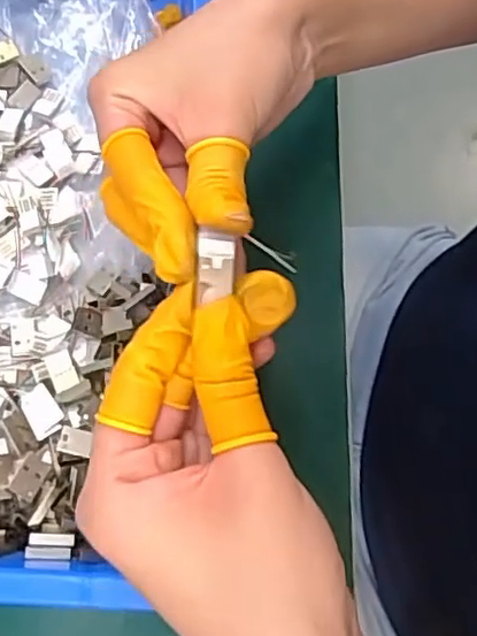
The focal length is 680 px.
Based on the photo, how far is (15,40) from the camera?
13.90 inches

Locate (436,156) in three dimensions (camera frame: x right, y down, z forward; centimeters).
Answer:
(34.7, -29.6, 124.2)

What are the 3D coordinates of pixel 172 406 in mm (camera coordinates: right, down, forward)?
(-23, 27, 230)

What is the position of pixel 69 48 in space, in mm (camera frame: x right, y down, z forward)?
(-96, -153, 355)

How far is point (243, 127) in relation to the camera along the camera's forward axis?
0.23 m

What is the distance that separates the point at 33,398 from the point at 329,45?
0.649 feet

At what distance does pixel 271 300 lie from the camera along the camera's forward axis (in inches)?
8.55

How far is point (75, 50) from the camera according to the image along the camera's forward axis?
356 millimetres

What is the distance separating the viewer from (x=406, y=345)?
1.394 feet

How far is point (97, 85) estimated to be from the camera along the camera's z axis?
240mm

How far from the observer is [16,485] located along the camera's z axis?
0.948 feet

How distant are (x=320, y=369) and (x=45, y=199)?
0.525 feet

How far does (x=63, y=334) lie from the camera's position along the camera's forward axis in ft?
1.03

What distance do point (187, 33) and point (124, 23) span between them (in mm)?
144

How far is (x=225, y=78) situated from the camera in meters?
0.23
